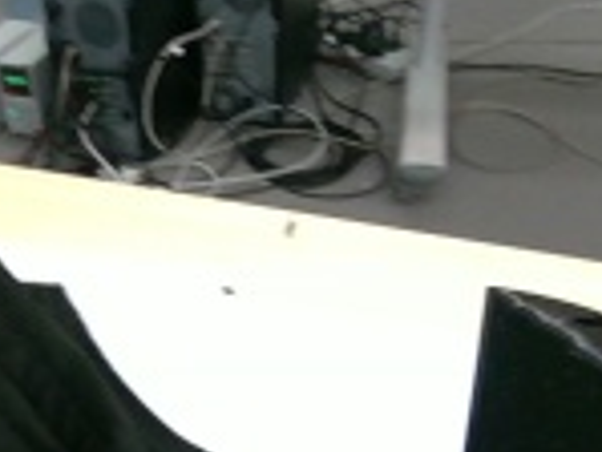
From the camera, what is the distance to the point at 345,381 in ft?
0.78

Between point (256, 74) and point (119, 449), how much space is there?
5.139ft

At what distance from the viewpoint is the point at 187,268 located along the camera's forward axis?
29.8 cm

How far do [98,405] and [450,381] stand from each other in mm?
133

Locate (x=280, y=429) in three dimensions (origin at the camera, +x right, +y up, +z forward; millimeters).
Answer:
(-5, -51, 221)

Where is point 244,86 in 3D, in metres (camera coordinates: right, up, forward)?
(-0.111, 0.255, 1.668)

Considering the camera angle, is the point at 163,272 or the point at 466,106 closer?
the point at 163,272

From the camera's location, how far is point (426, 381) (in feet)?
0.78

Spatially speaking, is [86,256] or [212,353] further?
[86,256]

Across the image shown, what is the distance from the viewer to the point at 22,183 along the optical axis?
0.34m

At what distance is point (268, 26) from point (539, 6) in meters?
0.84

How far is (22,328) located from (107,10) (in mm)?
1381

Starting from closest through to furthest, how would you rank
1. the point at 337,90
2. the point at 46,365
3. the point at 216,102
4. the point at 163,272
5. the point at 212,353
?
the point at 46,365, the point at 212,353, the point at 163,272, the point at 216,102, the point at 337,90

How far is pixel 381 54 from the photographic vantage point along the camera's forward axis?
6.385ft

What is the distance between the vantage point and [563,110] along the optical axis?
1.78 m

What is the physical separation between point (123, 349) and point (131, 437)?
12.2 cm

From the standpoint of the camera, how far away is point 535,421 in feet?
0.32

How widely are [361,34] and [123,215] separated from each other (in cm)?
171.9

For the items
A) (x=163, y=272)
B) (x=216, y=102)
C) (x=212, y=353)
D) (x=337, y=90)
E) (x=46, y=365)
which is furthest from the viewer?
(x=337, y=90)

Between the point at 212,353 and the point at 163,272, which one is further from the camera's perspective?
the point at 163,272

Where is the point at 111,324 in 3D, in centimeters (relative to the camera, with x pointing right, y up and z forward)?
(-5.5, -2.8, 25.0)

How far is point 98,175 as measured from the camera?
153.6 centimetres

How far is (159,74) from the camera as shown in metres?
1.55
